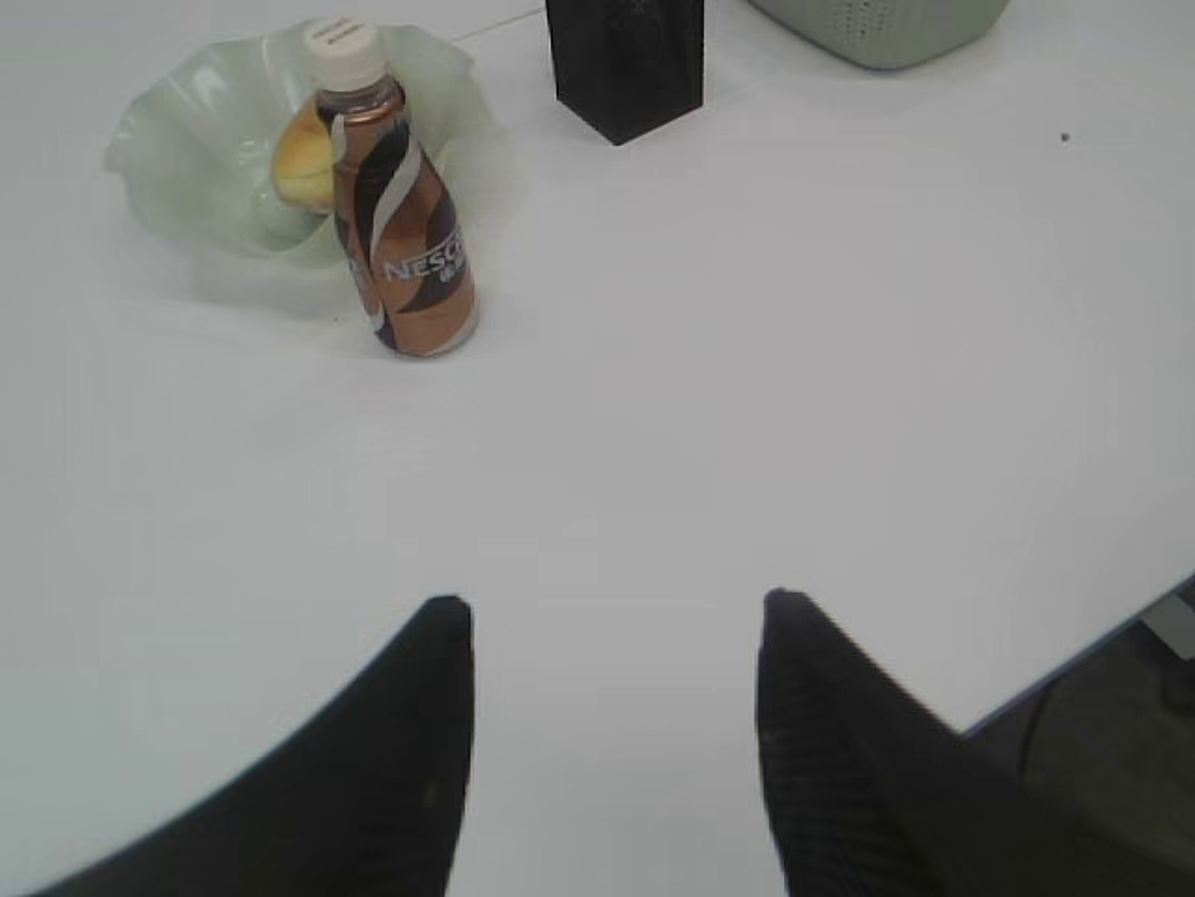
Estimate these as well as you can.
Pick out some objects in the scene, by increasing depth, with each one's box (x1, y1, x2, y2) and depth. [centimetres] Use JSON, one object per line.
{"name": "brown Nescafe bottle", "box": [304, 19, 478, 357], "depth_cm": 41.2}
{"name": "yellow bread bun", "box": [271, 97, 334, 213], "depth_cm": 49.5}
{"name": "black box", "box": [547, 0, 704, 144], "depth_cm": 55.5}
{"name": "light green bowl", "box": [105, 22, 491, 265], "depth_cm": 55.8}

